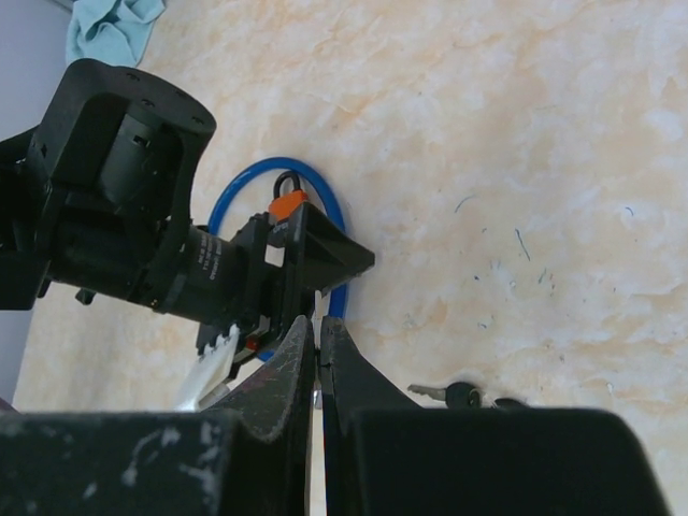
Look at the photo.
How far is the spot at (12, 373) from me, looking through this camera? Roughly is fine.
0.74 meters or so.
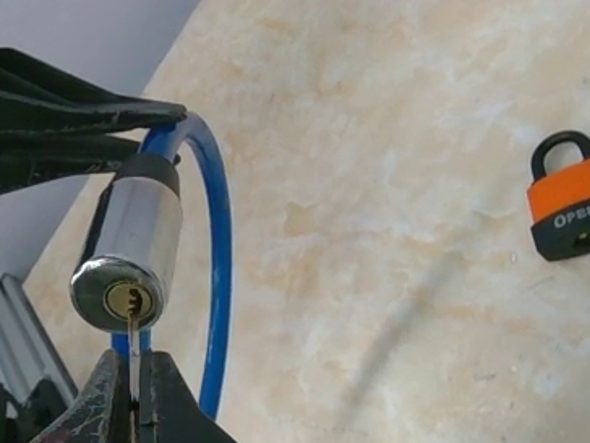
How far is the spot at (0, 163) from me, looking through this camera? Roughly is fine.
0.21 meters or so.
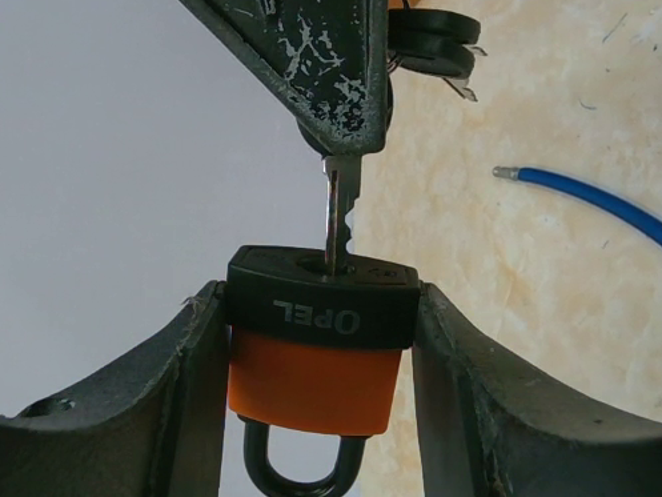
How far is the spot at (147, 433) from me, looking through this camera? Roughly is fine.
0.07 meters or so.
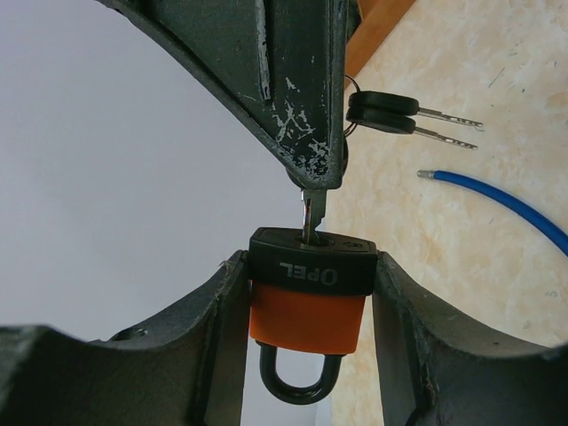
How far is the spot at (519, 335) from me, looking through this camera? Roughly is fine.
0.34 meters or so.
